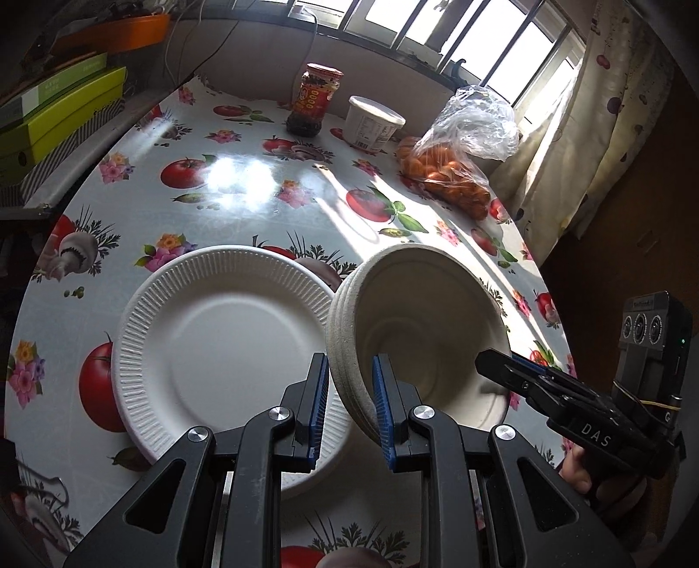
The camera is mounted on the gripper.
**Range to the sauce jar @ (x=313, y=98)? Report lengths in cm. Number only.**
36.2

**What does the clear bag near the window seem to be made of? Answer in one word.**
plastic

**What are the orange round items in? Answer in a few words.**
a clear bag

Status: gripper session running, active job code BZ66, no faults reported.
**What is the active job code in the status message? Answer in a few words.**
BZ66

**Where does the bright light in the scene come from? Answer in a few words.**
the barred window

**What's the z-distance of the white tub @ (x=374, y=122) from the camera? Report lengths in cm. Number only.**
41.9

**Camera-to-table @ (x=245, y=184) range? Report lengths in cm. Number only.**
28.8

